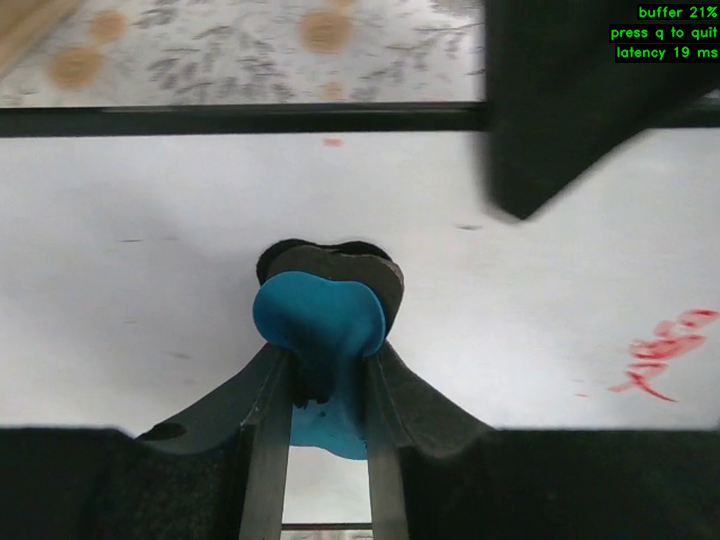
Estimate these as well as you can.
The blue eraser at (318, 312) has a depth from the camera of 0.12 meters.
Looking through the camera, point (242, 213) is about 0.12 meters away.
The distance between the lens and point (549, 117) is 0.10 meters.
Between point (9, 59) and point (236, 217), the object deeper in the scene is point (9, 59).
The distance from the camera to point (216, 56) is 0.34 meters.
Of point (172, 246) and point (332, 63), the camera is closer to point (172, 246).
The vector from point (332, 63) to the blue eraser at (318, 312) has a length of 0.27 meters.
